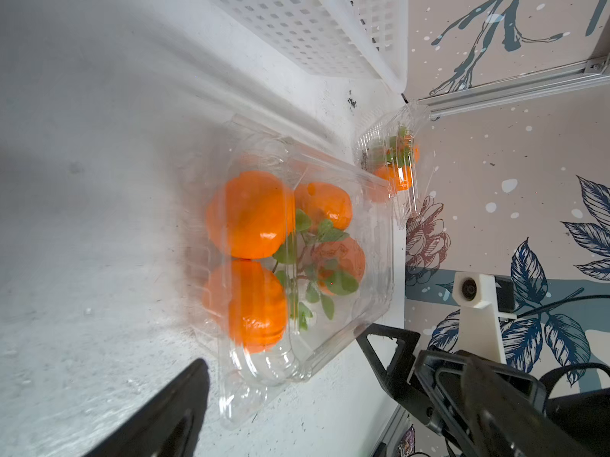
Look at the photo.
What is the remaining forward travel for the fingers to reach the larger orange at (248, 224) in m? Answer in a sentence.
Along where the gripper points, the separation between its tips and the larger orange at (248, 224) is 0.076 m.

For this frame, decide whether the end effector is aligned with the larger orange at (248, 224) to within 0.027 m. Reply YES or NO.
NO

